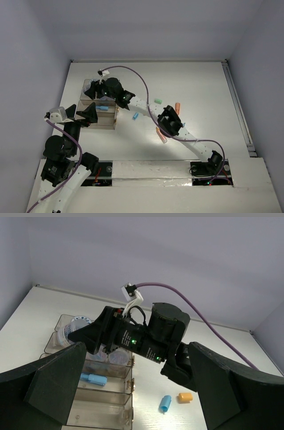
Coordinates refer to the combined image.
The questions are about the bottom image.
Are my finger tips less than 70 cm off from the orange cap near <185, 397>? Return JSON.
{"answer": true}
